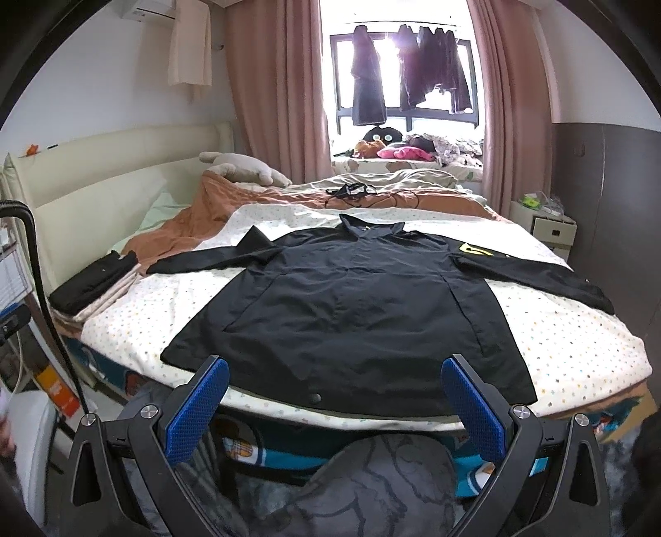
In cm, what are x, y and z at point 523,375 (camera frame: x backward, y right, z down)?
(-26.8, 26.6, 12.7)

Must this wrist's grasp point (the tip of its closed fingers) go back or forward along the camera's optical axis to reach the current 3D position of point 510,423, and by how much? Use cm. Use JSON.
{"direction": "back", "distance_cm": 7.2}

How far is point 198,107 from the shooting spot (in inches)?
54.17

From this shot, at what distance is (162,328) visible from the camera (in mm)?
425

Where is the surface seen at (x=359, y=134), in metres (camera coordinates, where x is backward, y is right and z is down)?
(-2.276, 0.267, -1.522)

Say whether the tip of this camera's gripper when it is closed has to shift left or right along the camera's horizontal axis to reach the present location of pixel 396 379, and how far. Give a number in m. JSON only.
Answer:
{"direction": "right", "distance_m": 0.079}

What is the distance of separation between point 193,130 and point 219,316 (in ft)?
5.49

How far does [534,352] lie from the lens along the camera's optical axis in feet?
1.00

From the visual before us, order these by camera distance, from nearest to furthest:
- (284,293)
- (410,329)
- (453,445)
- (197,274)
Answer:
(453,445) → (410,329) → (284,293) → (197,274)

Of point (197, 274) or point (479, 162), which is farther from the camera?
point (479, 162)

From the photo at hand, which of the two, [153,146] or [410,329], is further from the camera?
[153,146]

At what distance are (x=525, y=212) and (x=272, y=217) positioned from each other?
1.56 metres

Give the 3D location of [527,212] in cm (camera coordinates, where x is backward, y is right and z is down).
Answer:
(-125.8, 126.3, -46.4)

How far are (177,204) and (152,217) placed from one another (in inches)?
7.82

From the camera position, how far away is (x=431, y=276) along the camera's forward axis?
0.52 metres

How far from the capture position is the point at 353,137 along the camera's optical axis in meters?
2.30

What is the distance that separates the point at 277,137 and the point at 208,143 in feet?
1.76

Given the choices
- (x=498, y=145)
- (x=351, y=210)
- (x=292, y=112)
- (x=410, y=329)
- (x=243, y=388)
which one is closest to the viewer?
(x=243, y=388)

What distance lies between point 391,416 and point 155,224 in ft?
4.33

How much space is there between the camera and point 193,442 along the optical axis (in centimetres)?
6.9

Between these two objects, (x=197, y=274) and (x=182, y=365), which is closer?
(x=182, y=365)

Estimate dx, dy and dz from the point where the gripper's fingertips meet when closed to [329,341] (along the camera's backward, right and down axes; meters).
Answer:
(-0.245, -0.007, 0.049)

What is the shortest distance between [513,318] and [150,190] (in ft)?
5.23

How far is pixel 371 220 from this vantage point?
3.155 ft

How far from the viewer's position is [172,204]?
3.786 ft

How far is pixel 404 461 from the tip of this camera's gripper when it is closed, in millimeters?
200

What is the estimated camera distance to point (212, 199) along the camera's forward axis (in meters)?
1.10
